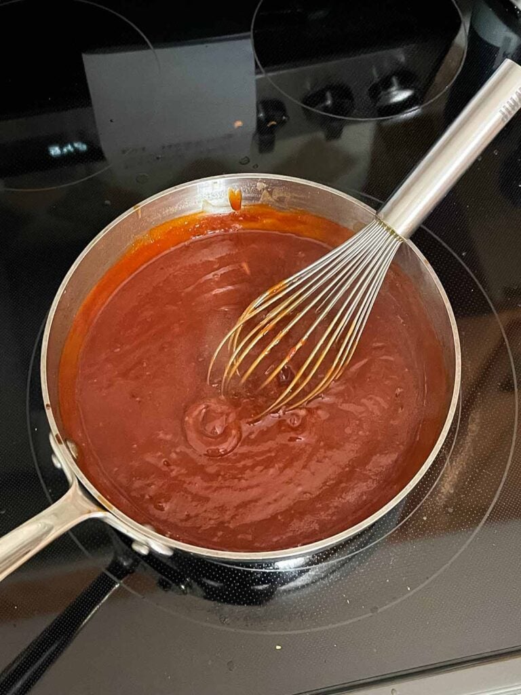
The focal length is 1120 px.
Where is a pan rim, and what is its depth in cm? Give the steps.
Pixel: (235, 554)
Edge pixels: (54, 436), (460, 364)
Span in the image = sqrt((460 - 54)^2 + (436 - 364)^2) = 412 px
Physical span: about 18.4 cm
Distance = focal length * physical span / span in the image = 1120 * 18.4 / 412 = 50.0 cm
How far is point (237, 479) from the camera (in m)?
0.55
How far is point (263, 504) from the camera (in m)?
0.55
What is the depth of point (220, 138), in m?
0.64
